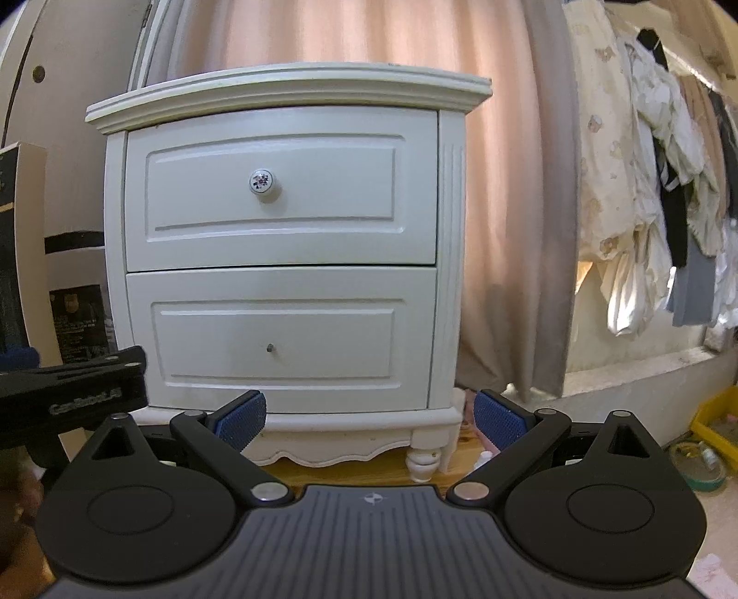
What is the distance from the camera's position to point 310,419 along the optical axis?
0.429 metres

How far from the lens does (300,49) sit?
73.0 centimetres

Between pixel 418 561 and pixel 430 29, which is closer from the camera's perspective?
pixel 418 561

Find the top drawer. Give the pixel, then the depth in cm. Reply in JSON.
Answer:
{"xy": [281, 189], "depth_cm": 36.5}

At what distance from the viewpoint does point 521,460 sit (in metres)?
0.066

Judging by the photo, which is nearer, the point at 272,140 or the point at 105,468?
the point at 105,468

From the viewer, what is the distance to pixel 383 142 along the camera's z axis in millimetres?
364

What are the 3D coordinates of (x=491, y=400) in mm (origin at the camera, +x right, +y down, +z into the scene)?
(44, 33, 118)

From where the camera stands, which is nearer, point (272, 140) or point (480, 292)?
point (272, 140)

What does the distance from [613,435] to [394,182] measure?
1.181 feet

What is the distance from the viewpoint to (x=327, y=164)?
1.191 feet

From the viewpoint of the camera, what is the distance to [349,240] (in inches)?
15.26

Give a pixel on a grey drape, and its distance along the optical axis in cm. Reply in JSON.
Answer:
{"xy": [548, 221], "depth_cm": 84.6}

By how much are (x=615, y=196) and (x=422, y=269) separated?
2.366 feet

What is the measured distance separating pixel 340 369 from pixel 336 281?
110 mm

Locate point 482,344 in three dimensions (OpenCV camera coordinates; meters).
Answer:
(0.319, 0.092, 0.940)

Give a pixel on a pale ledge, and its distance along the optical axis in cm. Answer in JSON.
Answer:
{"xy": [646, 382], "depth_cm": 107.6}

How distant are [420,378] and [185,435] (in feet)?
1.262

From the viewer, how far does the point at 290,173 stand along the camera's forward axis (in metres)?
0.361

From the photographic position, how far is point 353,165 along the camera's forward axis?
36.6cm
